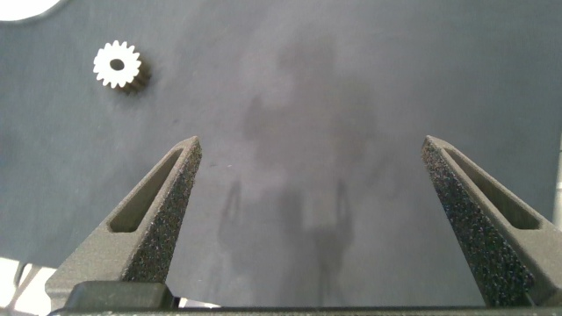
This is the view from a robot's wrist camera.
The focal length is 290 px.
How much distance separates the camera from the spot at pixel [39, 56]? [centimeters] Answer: 28.5 centimeters.
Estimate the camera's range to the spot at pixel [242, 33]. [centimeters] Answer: 29.7 centimeters.
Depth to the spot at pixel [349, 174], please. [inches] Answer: 11.4 inches.
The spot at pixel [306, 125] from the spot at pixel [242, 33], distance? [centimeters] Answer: 11.7 centimeters.
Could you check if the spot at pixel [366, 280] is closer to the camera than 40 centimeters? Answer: Yes.
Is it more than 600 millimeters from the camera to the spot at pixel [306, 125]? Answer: No.
